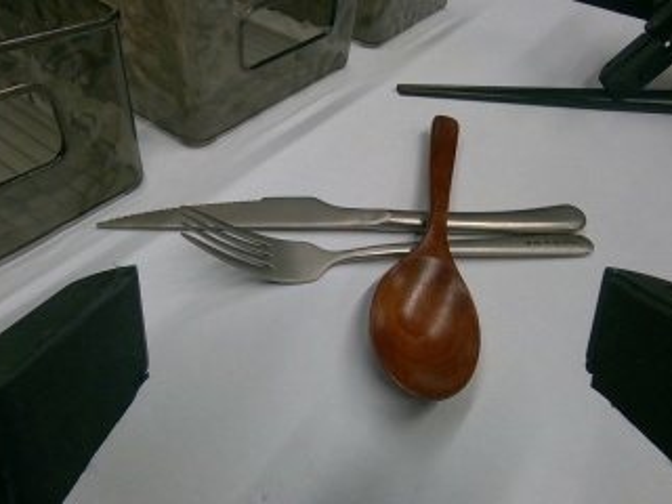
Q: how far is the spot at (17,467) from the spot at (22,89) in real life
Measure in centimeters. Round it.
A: I'd say 14 cm.
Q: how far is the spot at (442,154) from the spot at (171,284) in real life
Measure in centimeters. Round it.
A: I'd say 15 cm.
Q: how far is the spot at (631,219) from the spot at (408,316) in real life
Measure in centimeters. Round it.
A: I'd say 17 cm.
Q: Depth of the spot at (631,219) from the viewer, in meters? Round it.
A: Maybe 0.25 m.
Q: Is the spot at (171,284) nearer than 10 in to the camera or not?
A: yes
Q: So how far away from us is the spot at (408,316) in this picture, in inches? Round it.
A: Roughly 6 in from the viewpoint.
